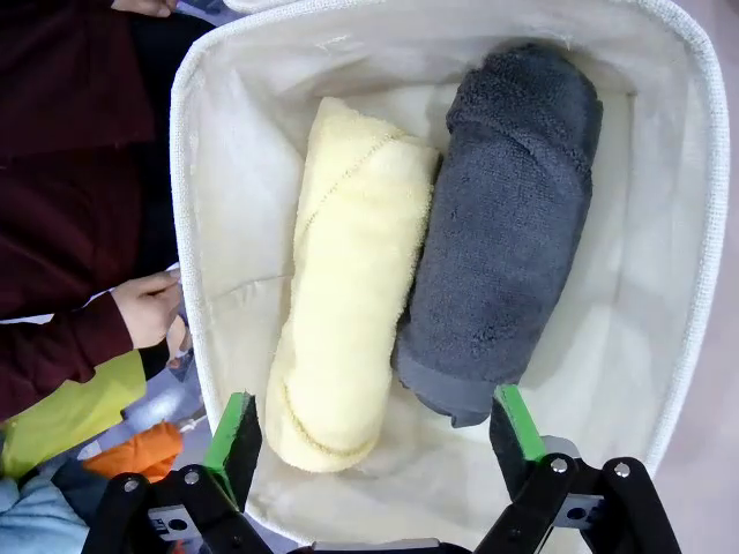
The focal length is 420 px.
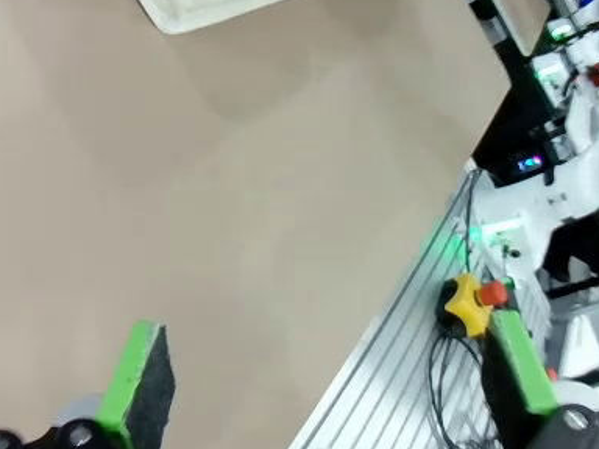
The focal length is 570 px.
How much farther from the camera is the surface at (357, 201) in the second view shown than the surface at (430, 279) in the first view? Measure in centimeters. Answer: 36 centimetres
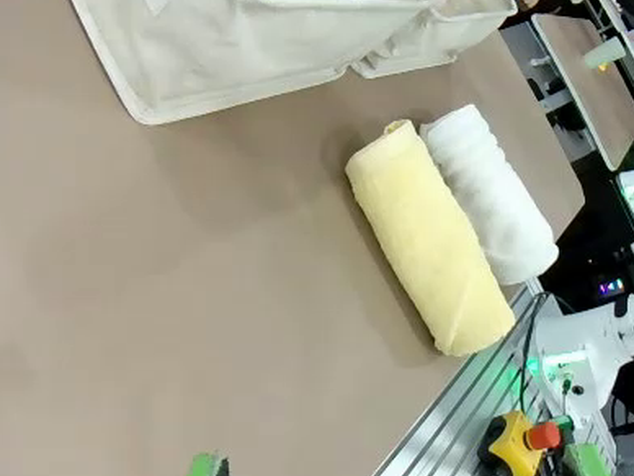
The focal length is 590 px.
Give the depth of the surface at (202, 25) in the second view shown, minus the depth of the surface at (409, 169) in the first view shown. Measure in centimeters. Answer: 26 centimetres
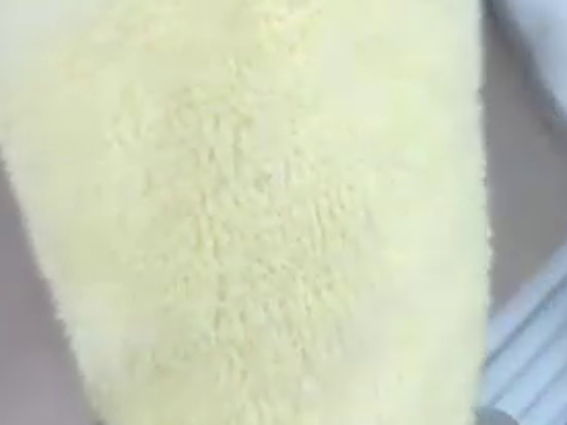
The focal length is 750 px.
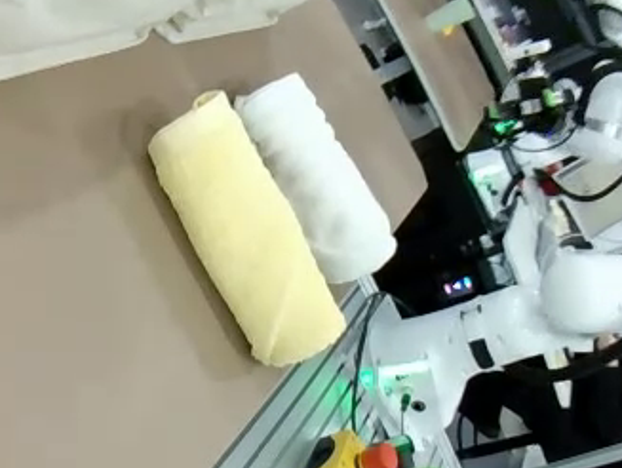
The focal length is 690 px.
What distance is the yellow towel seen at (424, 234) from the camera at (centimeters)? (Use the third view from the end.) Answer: 51 centimetres
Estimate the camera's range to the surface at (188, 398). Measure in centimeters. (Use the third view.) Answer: 36 centimetres
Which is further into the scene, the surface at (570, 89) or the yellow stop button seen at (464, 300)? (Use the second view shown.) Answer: the surface at (570, 89)
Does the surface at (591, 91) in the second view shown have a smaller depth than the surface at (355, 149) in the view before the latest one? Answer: no
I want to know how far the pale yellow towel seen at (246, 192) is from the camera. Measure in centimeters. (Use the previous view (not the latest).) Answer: 8 centimetres
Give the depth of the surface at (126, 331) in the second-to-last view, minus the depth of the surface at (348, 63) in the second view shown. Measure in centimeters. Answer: -56 centimetres
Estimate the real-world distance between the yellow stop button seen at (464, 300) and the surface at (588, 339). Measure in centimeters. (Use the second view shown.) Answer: 68 centimetres
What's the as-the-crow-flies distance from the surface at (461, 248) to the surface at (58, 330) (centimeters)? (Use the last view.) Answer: 185 centimetres
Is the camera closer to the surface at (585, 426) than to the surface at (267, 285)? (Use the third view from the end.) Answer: no
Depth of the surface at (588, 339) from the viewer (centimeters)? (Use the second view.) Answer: 131 centimetres
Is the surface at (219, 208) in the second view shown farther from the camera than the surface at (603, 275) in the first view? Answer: yes
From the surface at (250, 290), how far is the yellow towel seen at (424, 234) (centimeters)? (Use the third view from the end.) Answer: 17 centimetres
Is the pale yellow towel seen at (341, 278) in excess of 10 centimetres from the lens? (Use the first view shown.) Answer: yes
